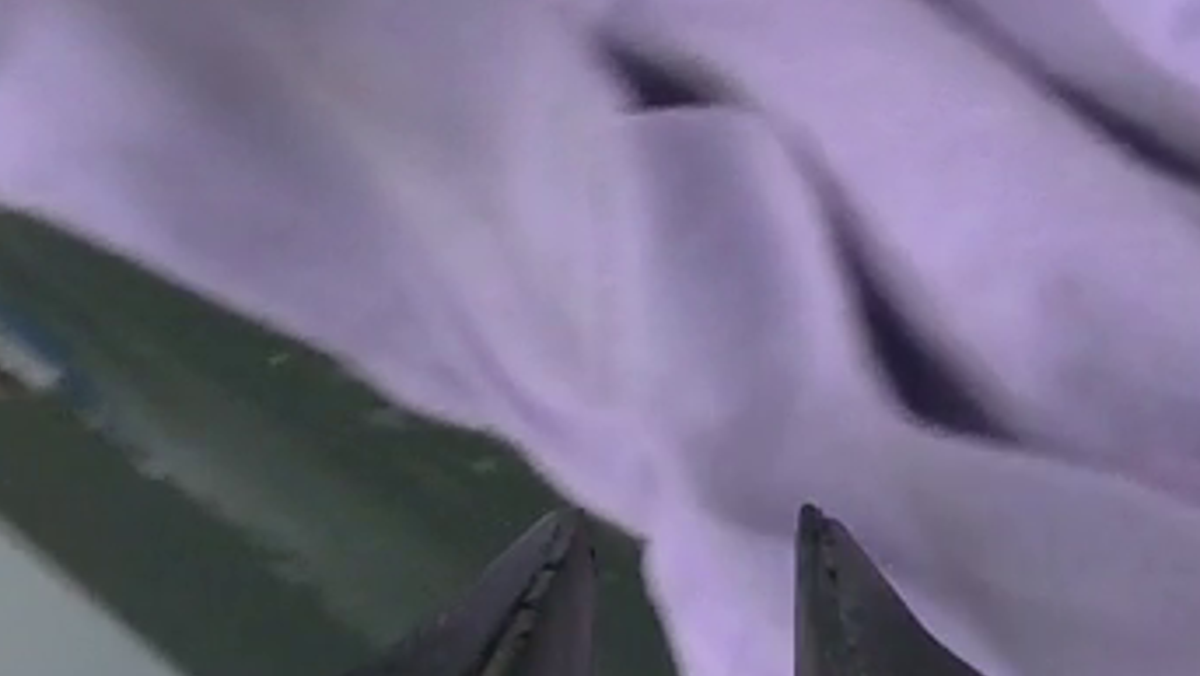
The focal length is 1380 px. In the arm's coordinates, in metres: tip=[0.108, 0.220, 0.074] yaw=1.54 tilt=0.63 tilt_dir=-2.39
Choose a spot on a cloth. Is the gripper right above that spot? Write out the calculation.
Cloth: pixel (1142, 120)
Spot straight below the gripper: (877, 360)
Error right in the image ≈ 0.031 m
Error up in the image ≈ 0.036 m
Image right, in the arm's axes = (cos(yaw), sin(yaw)) = (cos(1.54), sin(1.54)) = (0.031, 1.000)
Image up, in the arm's axes = (-sin(yaw), cos(yaw)) = (-1.000, 0.031)
Move = error right × image right + error up × image up = 0.031 × (0.031, 1.000) + 0.036 × (-1.000, 0.031) = (-0.035, 0.032) m
Target = tip + move = (0.108, 0.220) + (-0.035, 0.032) = (0.073, 0.252) m
Distance to move = √((-0.035)² + 0.032²) = 0.047 m
Lined up (within 0.02 m)? 0.047 ≥ 0.02, so no
